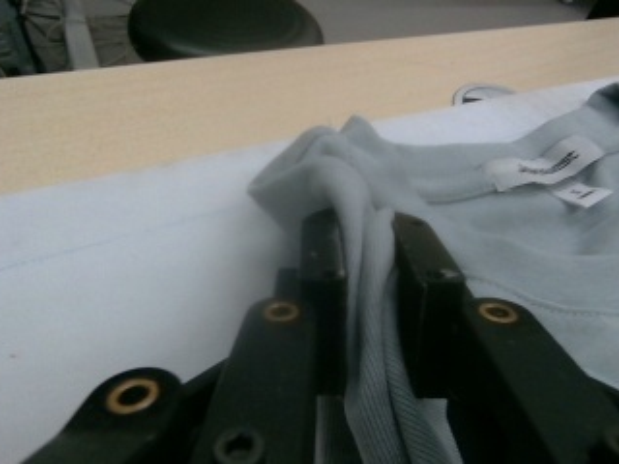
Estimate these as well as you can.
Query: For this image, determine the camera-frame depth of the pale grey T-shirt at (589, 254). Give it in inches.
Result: 4.7 inches.
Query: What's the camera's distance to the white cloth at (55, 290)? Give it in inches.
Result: 4.1 inches.
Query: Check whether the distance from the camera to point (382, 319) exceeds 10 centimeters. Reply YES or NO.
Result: NO.
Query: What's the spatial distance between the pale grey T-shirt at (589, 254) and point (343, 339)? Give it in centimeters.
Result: 8.8 centimeters.
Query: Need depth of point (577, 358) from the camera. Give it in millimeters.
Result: 92 millimeters.
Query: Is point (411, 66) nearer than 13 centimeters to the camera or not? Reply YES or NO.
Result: NO.
